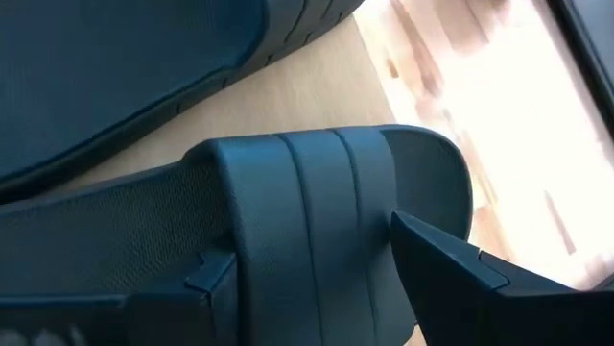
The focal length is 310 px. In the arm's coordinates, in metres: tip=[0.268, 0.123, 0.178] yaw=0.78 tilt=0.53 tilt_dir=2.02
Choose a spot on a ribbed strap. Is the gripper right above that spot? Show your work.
Ribbed strap: at (317, 211)
Where the gripper would land: (334, 224)
Error right in the picture ≈ -0.010 m
Error up in the picture ≈ 0.004 m
Picture right, in the arm's axes = (cos(yaw), sin(yaw)) = (cos(0.78), sin(0.78)) = (0.711, 0.703)
Picture up, in the arm's axes = (-sin(yaw), cos(yaw)) = (-0.703, 0.711)
Move = error right * picture right + error up * picture up = -0.010 * (0.711, 0.703) + 0.004 * (-0.703, 0.711) = (-0.010, -0.004) m
Target = tip + move = (0.268, 0.123) + (-0.010, -0.004) = (0.258, 0.119) m
Length of the move = sqrt((-0.010)^2 + (-0.004)^2) = 0.011 m
Lined up (within 0.02 m)? 0.011 < 0.02, so yes
